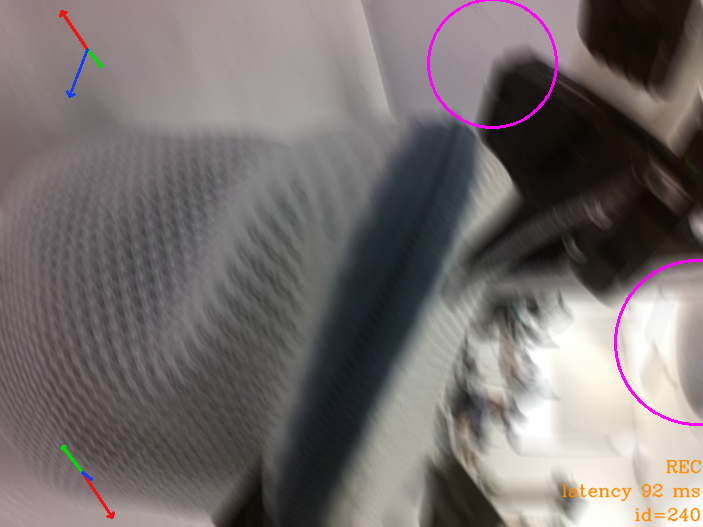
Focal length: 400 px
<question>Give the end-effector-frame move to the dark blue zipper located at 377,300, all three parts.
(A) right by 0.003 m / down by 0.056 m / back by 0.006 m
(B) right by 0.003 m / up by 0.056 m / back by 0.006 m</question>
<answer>(B) right by 0.003 m / up by 0.056 m / back by 0.006 m</answer>
